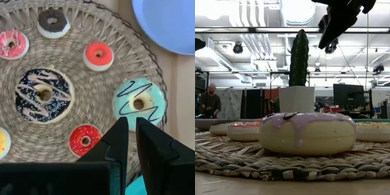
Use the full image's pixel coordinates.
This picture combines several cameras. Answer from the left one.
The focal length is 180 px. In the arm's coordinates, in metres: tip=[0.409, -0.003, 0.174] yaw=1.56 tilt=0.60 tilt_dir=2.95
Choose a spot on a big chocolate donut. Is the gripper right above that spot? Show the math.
Big chocolate donut: pixel (44, 96)
Spot straight below the gripper: (111, 133)
Gap right in the picture: about -0.101 m
Gap up in the picture: about 0.051 m
Picture right, in the arm's axes = (cos(yaw), sin(yaw)) = (cos(1.56), sin(1.56)) = (0.011, 1.000)
Picture up, in the arm's axes = (-sin(yaw), cos(yaw)) = (-1.000, 0.011)
Move = gap right * picture right + gap up * picture up = -0.101 * (0.011, 1.000) + 0.051 * (-1.000, 0.011) = (-0.052, -0.100) m
New position = tip + move = (0.409, -0.003) + (-0.052, -0.100) = (0.357, -0.103) m
Distance to move = sqrt((-0.052)^2 + (-0.100)^2) = 0.113 m
Lined up (within 0.02 m)? 0.113 >= 0.02, so no
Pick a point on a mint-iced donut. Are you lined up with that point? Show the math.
Mint-iced donut: pixel (139, 104)
Spot straight below the gripper: (111, 133)
Gap right in the picture: about 0.045 m
Gap up in the picture: about 0.044 m
Picture right, in the arm's axes = (cos(yaw), sin(yaw)) = (cos(1.56), sin(1.56)) = (0.011, 1.000)
Picture up, in the arm's axes = (-sin(yaw), cos(yaw)) = (-1.000, 0.011)
Move = gap right * picture right + gap up * picture up = 0.045 * (0.011, 1.000) + 0.044 * (-1.000, 0.011) = (-0.044, 0.045) m
New position = tip + move = (0.409, -0.003) + (-0.044, 0.045) = (0.365, 0.042) m
Distance to move = sqrt((-0.044)^2 + 0.045^2) = 0.063 m
Lined up (within 0.02 m)? 0.063 >= 0.02, so no
